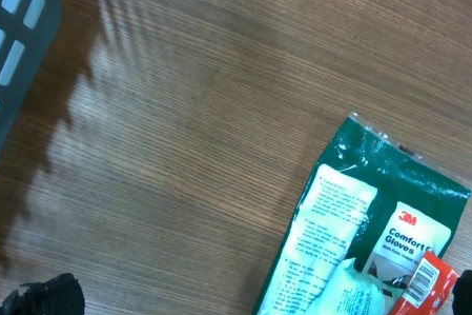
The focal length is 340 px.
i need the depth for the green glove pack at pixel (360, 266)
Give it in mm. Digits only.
272
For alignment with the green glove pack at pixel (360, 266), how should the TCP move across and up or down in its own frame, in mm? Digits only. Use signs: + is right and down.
(+67, +115)
